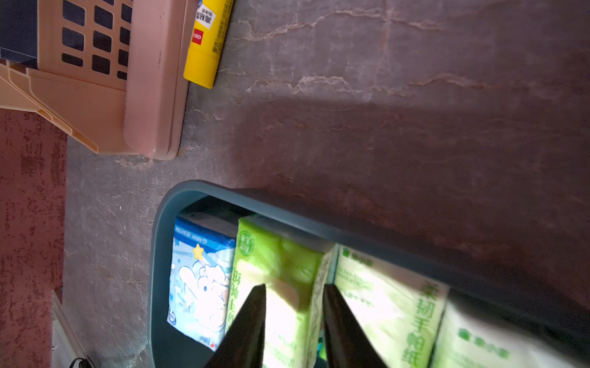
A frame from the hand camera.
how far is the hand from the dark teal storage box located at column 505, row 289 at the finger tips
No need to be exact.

The gap is 7 centimetres.

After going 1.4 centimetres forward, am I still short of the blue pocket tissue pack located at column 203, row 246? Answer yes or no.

yes

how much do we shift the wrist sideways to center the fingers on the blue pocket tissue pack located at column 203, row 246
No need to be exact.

Maybe 6 centimetres to the left.

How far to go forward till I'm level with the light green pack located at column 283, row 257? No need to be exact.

That'd be 1 centimetre.

